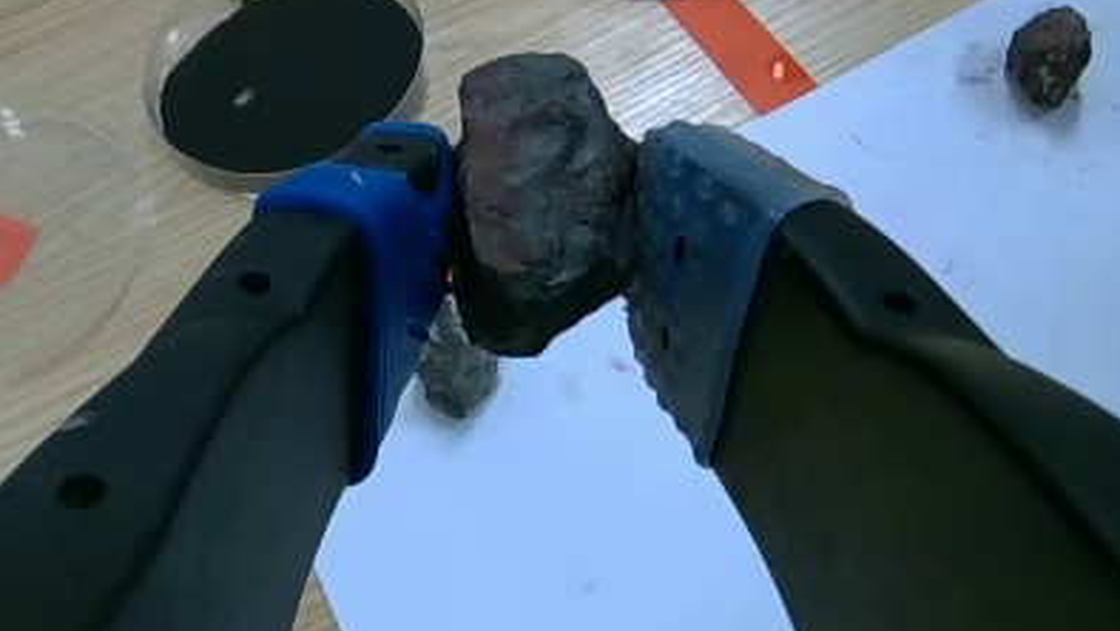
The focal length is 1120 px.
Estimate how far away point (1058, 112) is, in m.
0.295
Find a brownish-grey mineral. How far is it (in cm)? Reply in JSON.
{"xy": [1047, 52], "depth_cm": 28.7}
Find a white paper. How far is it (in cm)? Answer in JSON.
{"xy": [555, 601], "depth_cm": 24.8}
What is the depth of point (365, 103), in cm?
32.8
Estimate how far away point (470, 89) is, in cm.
12.5
